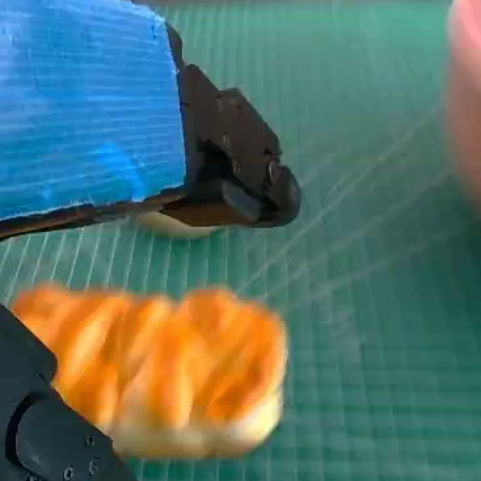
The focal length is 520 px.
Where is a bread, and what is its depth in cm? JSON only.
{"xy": [178, 378], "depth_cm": 17.1}
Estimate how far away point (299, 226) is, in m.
0.259
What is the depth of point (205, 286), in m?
0.241
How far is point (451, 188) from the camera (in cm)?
26.6
